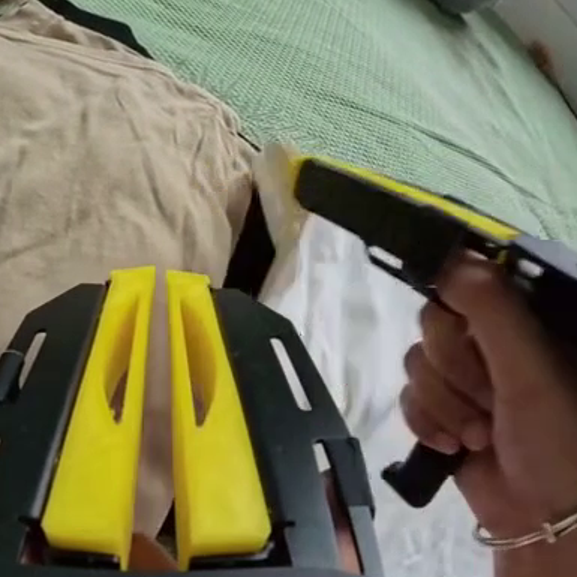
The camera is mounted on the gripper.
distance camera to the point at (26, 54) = 27 cm
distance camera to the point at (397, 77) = 69 cm
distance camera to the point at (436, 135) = 68 cm
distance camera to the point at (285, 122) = 48 cm
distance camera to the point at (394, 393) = 44 cm
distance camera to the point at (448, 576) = 43 cm
